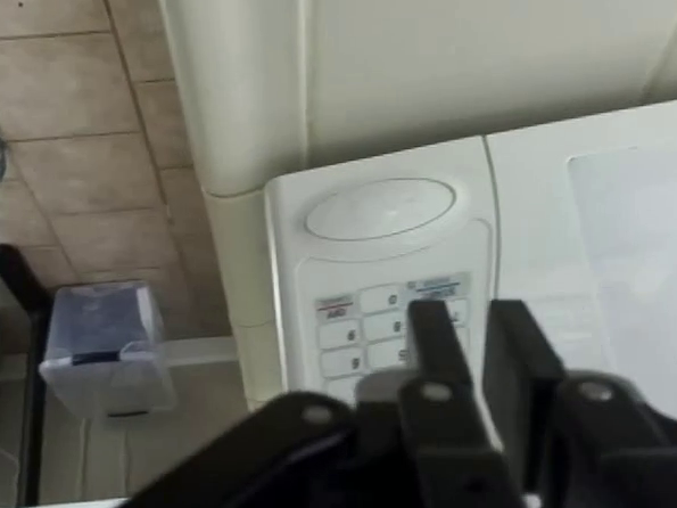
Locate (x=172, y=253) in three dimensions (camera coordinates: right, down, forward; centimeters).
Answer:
(-45.0, -0.1, 224.4)

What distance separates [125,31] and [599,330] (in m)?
1.40

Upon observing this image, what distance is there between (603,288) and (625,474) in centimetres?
23.1

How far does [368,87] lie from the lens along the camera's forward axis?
14.03 inches

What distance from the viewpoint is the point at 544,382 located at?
5.34 inches

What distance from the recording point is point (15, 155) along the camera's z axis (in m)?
1.83

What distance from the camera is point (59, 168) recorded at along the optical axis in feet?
6.19

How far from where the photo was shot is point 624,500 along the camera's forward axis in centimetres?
9.9

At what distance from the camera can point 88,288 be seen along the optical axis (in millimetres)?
2384

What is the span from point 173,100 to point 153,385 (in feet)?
3.48

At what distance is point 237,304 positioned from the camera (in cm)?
51.1

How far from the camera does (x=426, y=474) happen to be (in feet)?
0.33

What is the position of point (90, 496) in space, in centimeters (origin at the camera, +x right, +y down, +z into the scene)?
(-76.9, 75.0, 255.5)

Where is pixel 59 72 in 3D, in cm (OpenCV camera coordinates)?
(-54.7, -35.6, 162.7)

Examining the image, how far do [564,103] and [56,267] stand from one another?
81.11 inches

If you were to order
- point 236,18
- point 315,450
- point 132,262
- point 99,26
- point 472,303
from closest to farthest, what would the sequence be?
1. point 315,450
2. point 236,18
3. point 472,303
4. point 99,26
5. point 132,262

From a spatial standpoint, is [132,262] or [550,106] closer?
[550,106]

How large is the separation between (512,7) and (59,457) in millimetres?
2471

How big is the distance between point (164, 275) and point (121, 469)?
69.7 cm

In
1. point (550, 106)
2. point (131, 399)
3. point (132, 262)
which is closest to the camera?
point (550, 106)

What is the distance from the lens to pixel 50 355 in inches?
90.24

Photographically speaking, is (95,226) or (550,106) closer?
(550,106)
